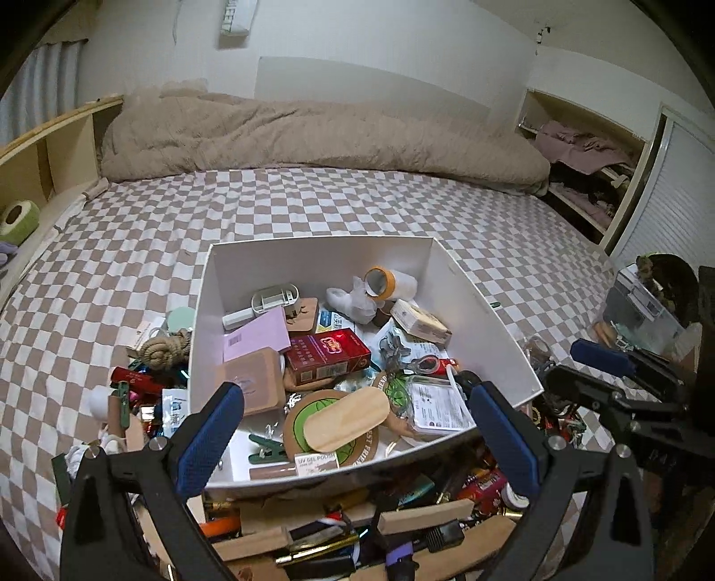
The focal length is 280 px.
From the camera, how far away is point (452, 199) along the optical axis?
2.749ft

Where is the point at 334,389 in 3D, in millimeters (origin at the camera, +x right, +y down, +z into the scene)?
(-22, 93, 294)

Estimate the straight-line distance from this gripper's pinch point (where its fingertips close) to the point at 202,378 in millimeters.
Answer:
154

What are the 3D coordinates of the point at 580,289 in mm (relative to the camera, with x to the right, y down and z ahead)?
(661, -49, 601)

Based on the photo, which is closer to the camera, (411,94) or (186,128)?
(186,128)

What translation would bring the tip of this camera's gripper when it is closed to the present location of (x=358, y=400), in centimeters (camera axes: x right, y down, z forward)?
(0.4, 5.3, 11.5)

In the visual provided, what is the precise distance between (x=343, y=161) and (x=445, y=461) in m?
0.892

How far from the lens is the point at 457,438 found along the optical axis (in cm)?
19.5

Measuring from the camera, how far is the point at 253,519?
17.0 cm

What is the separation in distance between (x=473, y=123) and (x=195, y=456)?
1487 millimetres

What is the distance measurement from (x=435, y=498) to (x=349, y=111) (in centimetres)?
113.1

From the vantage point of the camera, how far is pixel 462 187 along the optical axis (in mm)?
961

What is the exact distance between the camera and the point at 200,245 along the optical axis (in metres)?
0.462

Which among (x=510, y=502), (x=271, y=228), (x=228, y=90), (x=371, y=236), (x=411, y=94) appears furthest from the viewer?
(x=411, y=94)

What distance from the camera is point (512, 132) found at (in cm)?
107.5

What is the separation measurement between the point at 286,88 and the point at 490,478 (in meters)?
1.307

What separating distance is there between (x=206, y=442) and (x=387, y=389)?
23.9 cm

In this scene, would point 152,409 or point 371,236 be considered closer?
point 152,409

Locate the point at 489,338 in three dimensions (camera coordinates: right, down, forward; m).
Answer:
(0.159, 0.038, 0.295)

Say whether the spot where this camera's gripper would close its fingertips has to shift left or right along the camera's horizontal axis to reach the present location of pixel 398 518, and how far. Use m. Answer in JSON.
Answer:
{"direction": "right", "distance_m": 0.036}

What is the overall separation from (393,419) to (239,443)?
0.540 ft

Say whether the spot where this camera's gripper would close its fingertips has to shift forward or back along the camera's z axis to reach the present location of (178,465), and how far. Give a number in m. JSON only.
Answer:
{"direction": "back", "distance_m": 0.073}

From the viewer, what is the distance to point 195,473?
0.208ft

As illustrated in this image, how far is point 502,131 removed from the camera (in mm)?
1079

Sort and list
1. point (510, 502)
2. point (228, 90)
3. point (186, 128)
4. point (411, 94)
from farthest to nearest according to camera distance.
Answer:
point (411, 94)
point (228, 90)
point (186, 128)
point (510, 502)

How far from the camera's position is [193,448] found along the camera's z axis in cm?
6.6
